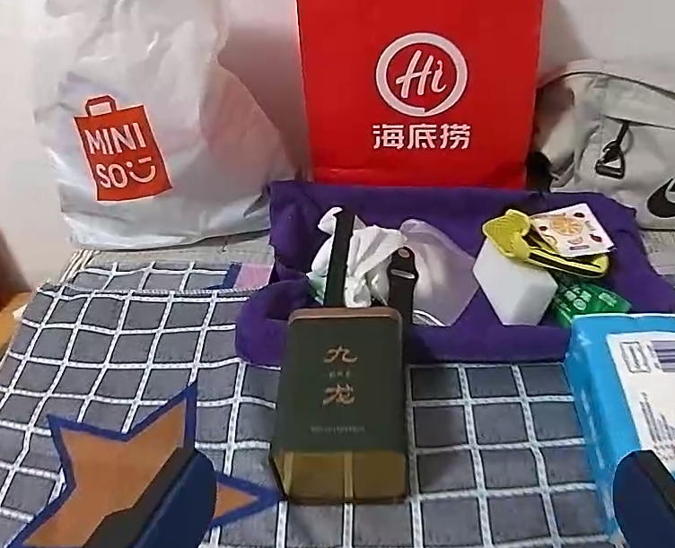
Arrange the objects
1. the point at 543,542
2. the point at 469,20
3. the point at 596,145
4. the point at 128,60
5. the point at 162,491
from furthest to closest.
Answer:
1. the point at 596,145
2. the point at 469,20
3. the point at 128,60
4. the point at 543,542
5. the point at 162,491

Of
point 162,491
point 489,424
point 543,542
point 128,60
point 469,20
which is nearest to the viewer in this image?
point 162,491

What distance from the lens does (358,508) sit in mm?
328

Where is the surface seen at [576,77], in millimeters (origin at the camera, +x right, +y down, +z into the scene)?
(241, -208, 508)

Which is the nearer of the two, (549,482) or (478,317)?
(549,482)

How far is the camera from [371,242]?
0.468 metres

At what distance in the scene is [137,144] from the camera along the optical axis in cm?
46.1

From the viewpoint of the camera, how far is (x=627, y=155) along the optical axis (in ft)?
1.689

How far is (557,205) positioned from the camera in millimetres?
539

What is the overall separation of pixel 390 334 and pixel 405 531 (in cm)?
12.9

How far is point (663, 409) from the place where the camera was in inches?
11.66

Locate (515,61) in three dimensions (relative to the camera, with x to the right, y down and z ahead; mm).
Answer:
(163, -205, 479)

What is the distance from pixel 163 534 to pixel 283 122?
2.013 ft

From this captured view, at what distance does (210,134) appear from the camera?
46.8 centimetres

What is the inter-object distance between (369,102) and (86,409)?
14.79 inches

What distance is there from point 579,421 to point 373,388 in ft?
0.523

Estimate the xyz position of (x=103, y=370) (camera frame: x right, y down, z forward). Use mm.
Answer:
(-203, 79, 439)

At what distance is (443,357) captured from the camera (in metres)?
0.411

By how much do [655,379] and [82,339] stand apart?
0.467 m

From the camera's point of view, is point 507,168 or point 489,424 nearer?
point 489,424

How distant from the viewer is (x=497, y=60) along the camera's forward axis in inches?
18.90

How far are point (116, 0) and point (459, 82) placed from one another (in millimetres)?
320

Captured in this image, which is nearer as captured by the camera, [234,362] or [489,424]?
[489,424]
